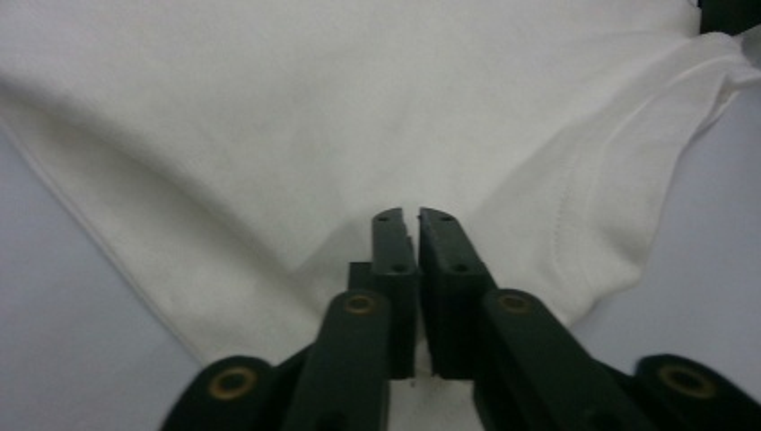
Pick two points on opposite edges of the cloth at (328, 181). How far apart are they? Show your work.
Real size ≈ 20.3 cm
Endpoints: (45, 181), (668, 181)
Size in pixels = 668 - 45 = 623 px
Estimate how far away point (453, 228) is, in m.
0.093
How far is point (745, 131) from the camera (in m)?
0.171
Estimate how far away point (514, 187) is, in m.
0.130
